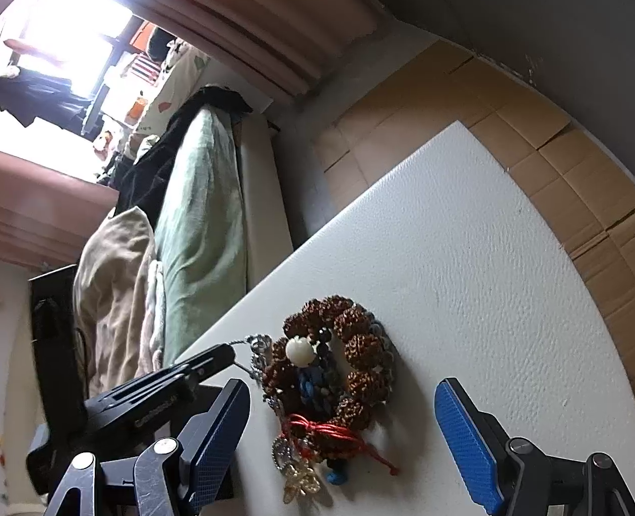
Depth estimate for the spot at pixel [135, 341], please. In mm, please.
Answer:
496
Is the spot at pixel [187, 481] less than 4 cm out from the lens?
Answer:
No.
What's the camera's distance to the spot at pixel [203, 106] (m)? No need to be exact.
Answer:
1.03
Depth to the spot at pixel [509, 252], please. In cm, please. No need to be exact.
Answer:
13
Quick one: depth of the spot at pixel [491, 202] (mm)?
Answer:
150
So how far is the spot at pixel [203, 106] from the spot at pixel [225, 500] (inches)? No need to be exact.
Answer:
47
